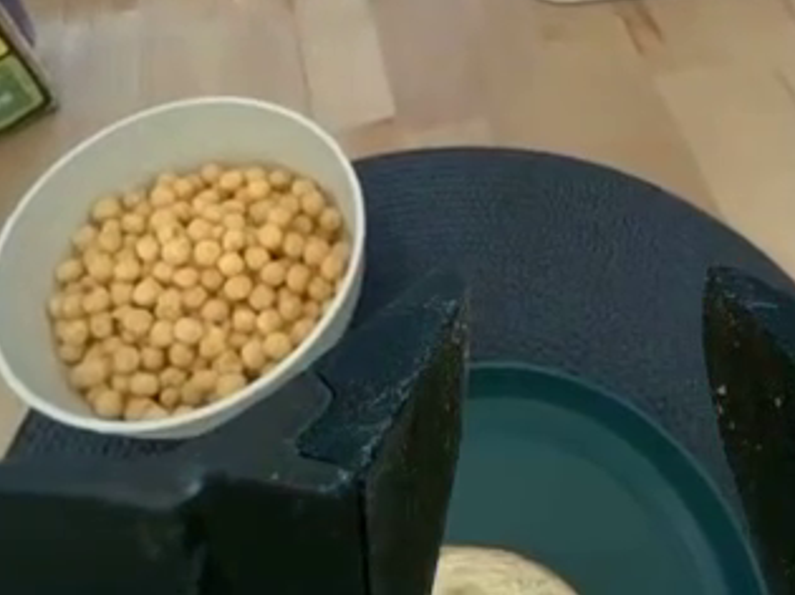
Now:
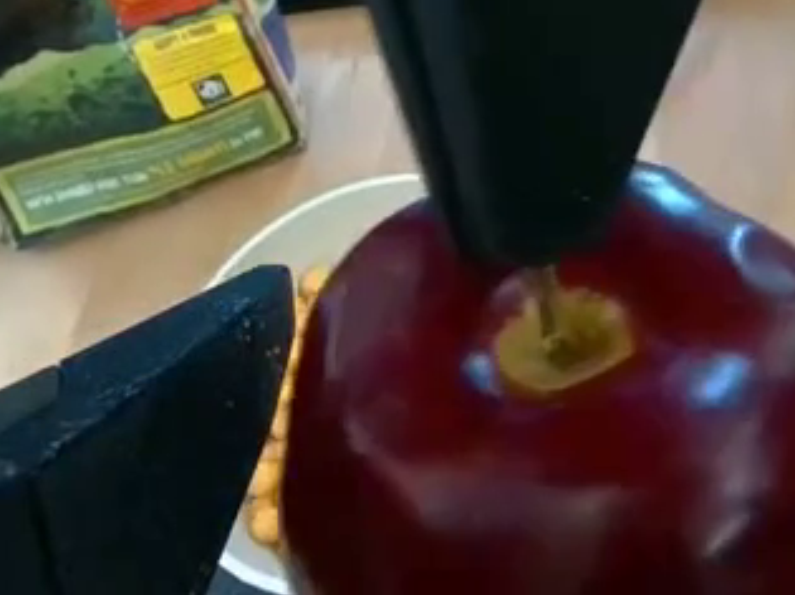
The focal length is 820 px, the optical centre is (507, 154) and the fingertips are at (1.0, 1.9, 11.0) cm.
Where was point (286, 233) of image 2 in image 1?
[52, 187]
